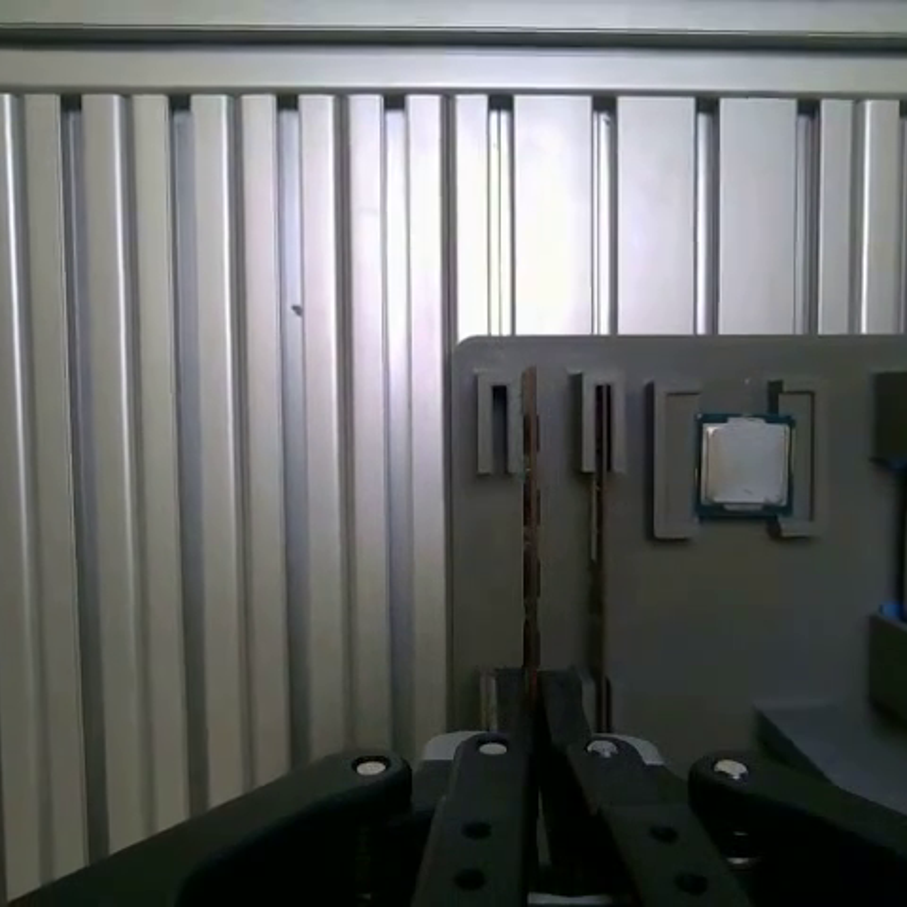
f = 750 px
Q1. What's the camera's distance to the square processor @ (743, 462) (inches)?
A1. 10.5

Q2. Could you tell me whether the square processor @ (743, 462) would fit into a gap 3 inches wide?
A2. yes

